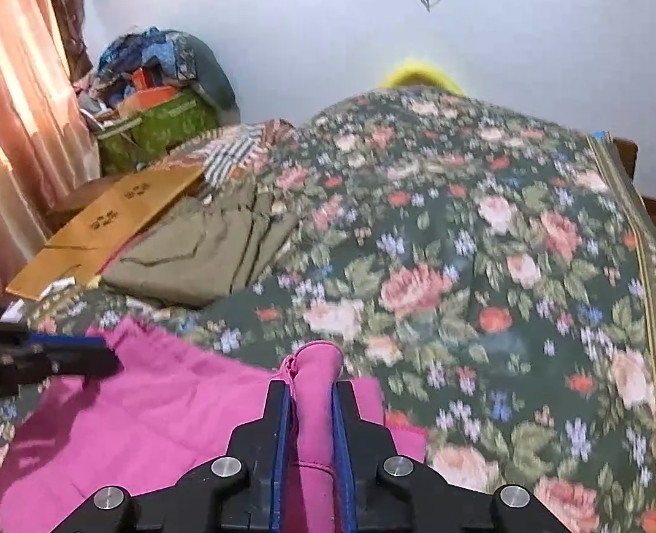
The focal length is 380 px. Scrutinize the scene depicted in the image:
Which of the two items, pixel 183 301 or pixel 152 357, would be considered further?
pixel 183 301

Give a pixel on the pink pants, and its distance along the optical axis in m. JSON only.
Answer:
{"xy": [170, 405], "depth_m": 0.173}

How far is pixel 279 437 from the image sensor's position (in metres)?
0.09

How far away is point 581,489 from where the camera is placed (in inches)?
6.14

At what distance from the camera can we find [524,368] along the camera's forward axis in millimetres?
245

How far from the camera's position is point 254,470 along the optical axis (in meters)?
0.07

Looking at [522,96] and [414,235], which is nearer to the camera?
[414,235]

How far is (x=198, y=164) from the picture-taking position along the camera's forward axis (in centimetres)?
101.2

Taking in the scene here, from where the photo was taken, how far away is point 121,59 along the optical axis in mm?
1413

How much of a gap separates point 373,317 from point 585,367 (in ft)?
0.60

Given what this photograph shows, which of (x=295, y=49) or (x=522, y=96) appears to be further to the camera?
(x=295, y=49)

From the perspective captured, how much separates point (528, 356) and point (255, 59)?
5.604 feet

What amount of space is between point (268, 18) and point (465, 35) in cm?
81.9

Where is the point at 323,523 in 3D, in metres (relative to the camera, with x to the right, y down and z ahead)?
(0.000, 0.070, 0.086)

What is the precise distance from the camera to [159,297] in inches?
15.13

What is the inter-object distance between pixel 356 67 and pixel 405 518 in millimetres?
1628

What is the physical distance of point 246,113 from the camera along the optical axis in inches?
68.42

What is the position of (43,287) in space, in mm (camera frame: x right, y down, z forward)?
(-577, 29, 613)
